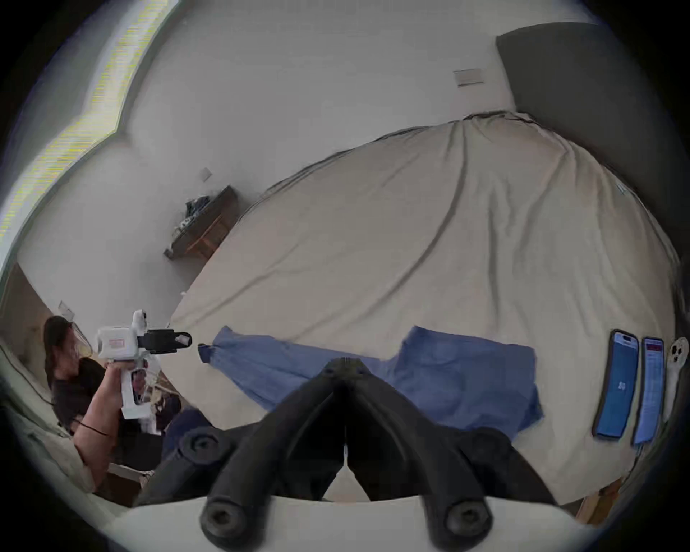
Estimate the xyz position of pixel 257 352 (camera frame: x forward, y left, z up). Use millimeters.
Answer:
(388, 185, -160)

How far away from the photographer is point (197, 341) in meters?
0.559

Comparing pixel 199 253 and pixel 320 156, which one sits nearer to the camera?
pixel 320 156

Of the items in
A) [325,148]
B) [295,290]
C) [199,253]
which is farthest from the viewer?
[199,253]

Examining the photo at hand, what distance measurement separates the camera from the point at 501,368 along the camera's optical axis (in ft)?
0.583

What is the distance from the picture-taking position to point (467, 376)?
19.6 centimetres

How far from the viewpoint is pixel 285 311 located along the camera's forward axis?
44.5cm

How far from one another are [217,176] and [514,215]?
6.808 ft

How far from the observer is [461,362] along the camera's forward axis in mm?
213

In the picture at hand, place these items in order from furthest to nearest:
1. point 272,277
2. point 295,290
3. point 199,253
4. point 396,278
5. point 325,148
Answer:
point 199,253, point 325,148, point 272,277, point 295,290, point 396,278

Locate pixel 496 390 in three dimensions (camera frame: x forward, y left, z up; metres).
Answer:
(0.164, -0.171, -0.128)

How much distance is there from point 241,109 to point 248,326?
1.488m

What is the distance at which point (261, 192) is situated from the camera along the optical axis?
62.53 inches

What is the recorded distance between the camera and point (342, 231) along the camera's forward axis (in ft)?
1.793

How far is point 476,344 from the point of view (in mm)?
216

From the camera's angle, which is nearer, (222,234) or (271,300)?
(271,300)

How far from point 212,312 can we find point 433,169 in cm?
88.9

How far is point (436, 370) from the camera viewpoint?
223 millimetres

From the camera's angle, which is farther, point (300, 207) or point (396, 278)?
point (300, 207)

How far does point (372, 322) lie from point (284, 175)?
58.58 inches

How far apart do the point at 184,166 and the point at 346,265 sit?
84.43 inches

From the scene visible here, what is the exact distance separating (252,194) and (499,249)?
6.087 ft

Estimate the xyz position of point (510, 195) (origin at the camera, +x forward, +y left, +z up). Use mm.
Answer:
(346, -383, 187)
